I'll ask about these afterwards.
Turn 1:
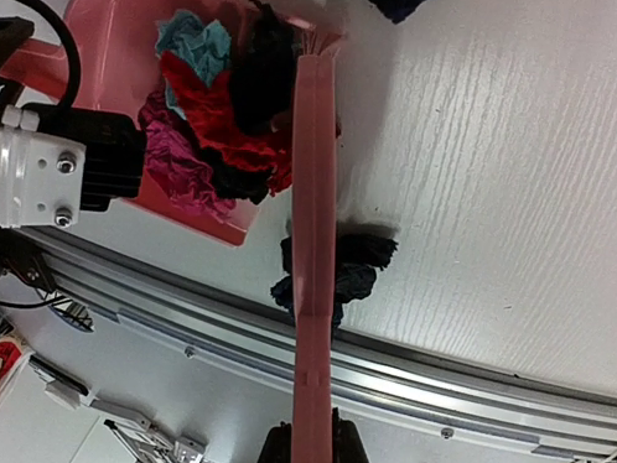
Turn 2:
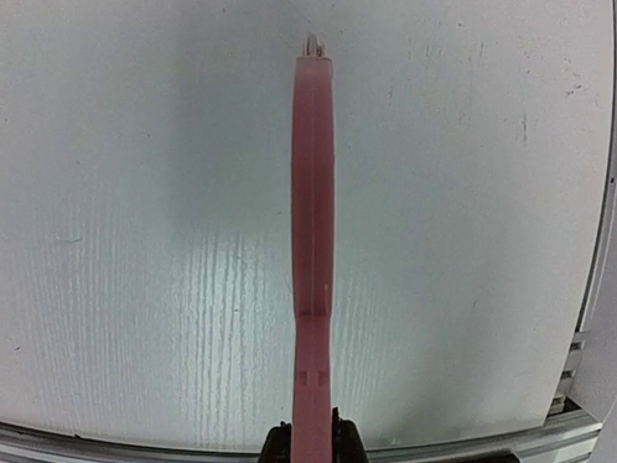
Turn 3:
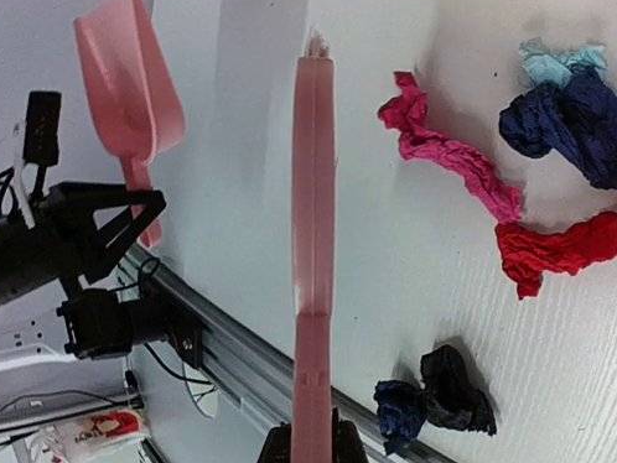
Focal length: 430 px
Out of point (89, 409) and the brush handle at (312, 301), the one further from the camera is point (89, 409).
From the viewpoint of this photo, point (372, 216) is 304 millimetres away.
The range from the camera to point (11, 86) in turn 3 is 508 millimetres.
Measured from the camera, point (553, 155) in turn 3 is 203 millimetres away.
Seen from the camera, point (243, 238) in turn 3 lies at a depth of 435 millimetres.
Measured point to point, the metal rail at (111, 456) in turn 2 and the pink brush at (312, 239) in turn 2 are 262 millimetres apart.
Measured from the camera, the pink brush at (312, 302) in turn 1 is 100 millimetres away.
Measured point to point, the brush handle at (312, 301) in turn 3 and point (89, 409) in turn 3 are 779 millimetres apart.
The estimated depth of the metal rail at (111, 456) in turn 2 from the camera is 253 millimetres.
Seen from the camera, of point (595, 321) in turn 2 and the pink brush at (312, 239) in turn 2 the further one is point (595, 321) in turn 2.
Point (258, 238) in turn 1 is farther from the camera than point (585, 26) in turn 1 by 139 millimetres.
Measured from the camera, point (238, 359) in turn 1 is 358 millimetres away.
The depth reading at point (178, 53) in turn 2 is 221 millimetres.
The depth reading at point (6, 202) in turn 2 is 219 millimetres.
